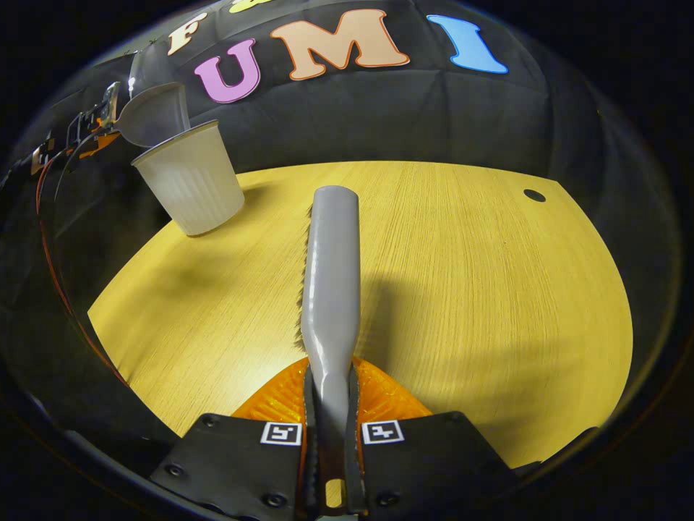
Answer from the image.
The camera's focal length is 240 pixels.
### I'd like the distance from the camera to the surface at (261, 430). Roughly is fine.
About 5 centimetres.

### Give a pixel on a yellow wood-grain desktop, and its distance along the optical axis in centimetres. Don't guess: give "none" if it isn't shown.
(460, 289), 23 centimetres

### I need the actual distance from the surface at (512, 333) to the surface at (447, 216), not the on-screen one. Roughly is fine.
About 21 centimetres.

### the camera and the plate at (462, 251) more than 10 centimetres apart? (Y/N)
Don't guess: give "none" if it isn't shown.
none

